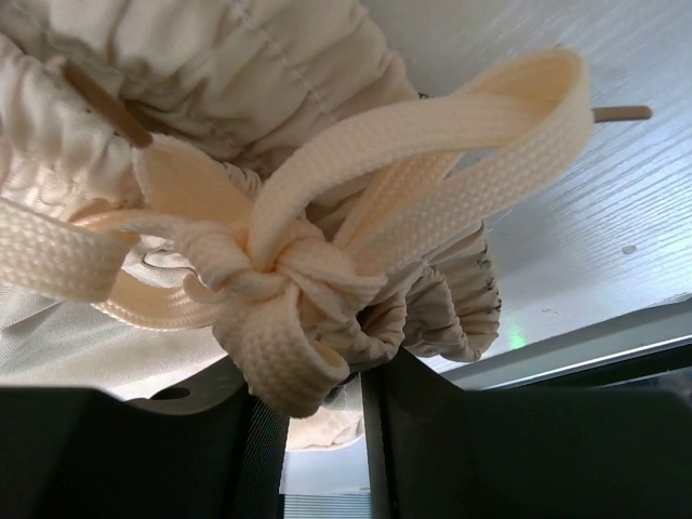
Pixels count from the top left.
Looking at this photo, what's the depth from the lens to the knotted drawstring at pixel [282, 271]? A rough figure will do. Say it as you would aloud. seven centimetres
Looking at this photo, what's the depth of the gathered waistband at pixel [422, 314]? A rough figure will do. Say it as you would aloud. twelve centimetres
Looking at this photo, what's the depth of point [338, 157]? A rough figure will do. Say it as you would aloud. six centimetres
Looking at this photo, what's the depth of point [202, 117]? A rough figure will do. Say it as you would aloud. eight centimetres
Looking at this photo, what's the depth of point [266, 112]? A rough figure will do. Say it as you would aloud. eight centimetres
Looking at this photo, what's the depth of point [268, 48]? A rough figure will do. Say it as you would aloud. six centimetres
